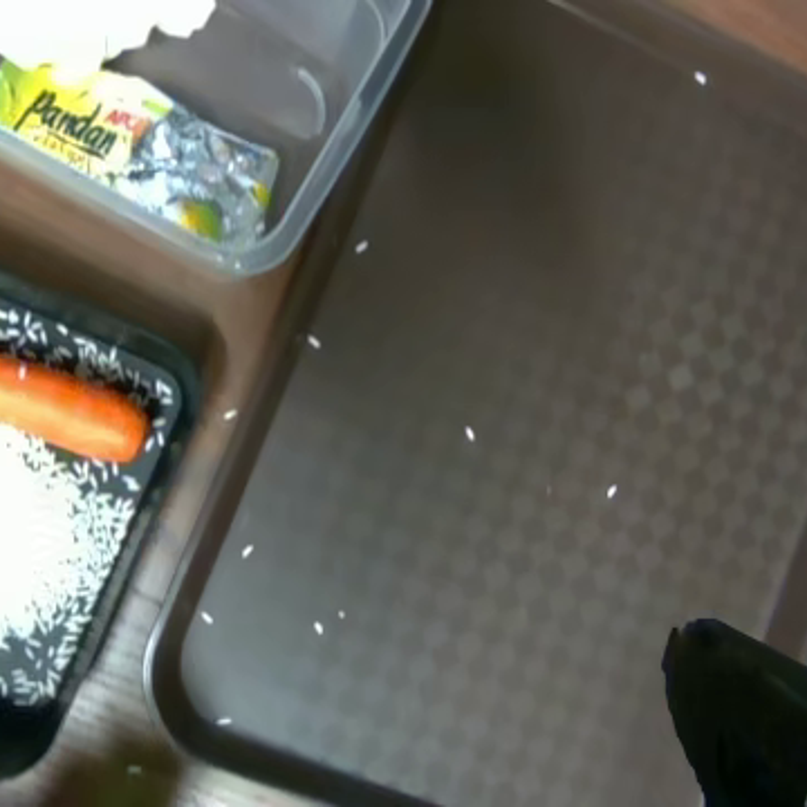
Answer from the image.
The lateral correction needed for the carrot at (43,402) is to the left.
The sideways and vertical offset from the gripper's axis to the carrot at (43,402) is 4.5 inches to the left and 2.3 inches down.
